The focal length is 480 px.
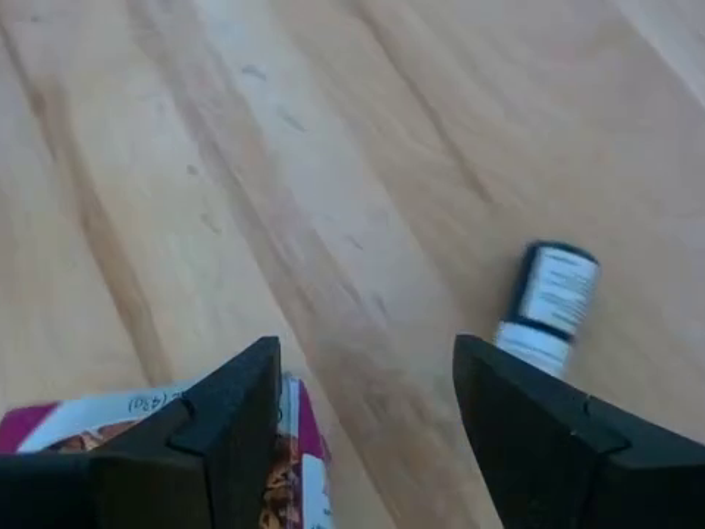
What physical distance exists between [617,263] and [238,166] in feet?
0.386

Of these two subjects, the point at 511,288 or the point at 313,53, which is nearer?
the point at 511,288

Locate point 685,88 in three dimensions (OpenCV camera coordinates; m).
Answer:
(0.099, -0.053, 0.149)

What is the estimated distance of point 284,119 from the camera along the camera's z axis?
156 millimetres

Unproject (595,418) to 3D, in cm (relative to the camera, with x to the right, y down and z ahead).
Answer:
(3.5, 2.2, 7.0)

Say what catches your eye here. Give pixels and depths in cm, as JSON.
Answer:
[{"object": "tiny bottle", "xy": [548, 300], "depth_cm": 12.3}]

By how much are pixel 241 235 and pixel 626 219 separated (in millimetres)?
114

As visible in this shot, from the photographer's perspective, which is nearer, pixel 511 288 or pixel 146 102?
pixel 511 288

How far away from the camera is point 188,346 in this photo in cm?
14.3

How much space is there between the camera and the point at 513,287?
140mm

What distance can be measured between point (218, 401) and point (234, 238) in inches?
3.30

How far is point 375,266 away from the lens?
144 millimetres

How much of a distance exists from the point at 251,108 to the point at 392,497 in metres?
0.128

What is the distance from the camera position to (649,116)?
0.485 ft

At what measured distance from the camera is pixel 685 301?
136mm

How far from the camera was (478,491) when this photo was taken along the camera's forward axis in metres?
0.129

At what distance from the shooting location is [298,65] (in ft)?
0.525
